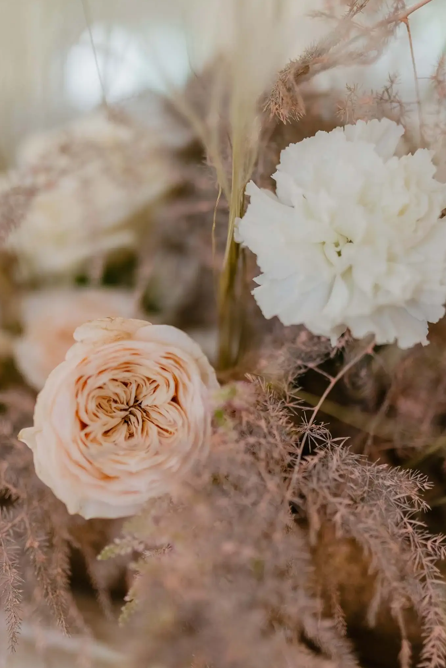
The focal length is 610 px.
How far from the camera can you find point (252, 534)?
0.26 metres

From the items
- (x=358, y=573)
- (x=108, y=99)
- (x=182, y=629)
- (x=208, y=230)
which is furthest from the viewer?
(x=108, y=99)

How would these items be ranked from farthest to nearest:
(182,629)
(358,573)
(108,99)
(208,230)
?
(108,99) > (208,230) > (358,573) > (182,629)

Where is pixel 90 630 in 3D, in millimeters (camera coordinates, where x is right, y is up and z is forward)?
(-76, -171, 366)

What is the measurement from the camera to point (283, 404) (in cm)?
30

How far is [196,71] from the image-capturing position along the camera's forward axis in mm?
403

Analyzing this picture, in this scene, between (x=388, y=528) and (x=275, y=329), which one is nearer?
(x=388, y=528)

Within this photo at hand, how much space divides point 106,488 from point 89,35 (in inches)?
14.9

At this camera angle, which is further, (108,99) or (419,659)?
(108,99)

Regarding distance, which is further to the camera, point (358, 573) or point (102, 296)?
point (102, 296)

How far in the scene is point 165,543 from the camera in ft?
0.89

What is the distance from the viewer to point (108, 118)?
412mm

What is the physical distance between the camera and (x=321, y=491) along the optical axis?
282mm

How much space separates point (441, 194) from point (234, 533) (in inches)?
6.5

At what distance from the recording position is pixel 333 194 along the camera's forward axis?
10.0 inches

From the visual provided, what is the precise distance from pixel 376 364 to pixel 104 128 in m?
0.26

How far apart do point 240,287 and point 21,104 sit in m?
0.35

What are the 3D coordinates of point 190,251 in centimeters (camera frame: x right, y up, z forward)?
(-2, 6, 44)

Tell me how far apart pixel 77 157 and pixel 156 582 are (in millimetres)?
282

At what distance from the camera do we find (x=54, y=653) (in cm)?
38

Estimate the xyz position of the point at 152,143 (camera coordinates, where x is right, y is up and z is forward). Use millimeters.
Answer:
(-51, 138, 436)

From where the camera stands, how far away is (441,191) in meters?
0.25

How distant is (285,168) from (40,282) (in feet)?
0.88
